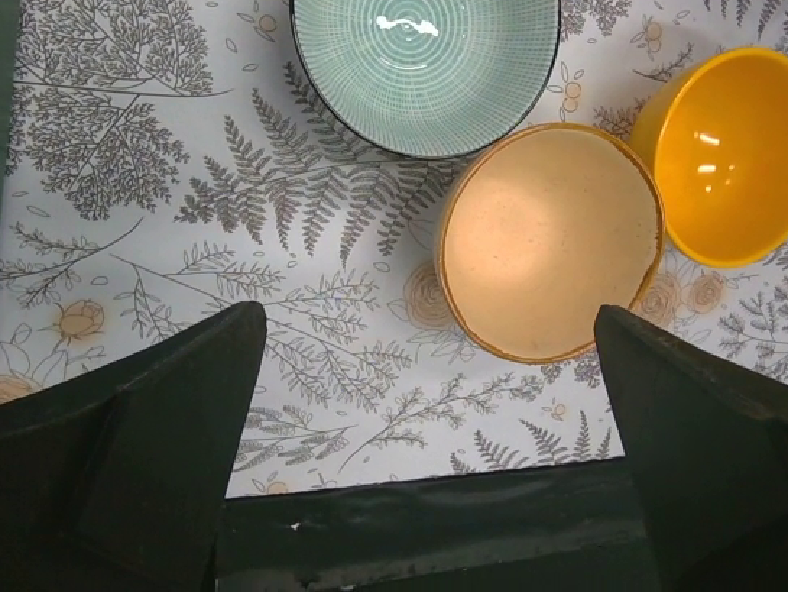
Prompt: Please indicate whether the beige bowl at (553, 222) is to the left or right of the robot's gripper in the image.
Response: Right.

Prompt: The yellow bowl at (729, 136) is the target. Which way does the lime green bowl at (427, 12) have to move in the image to reach it, right or left?
Response: Right.

Prompt: Take the beige bowl at (553, 222) as the reference point: in the frame, is the lime green bowl at (427, 12) up or down from it?
Response: Up.

Prompt: in the photo, does the lime green bowl at (427, 12) have to go down or up to get to the yellow bowl at (729, 136)?
Response: Down.

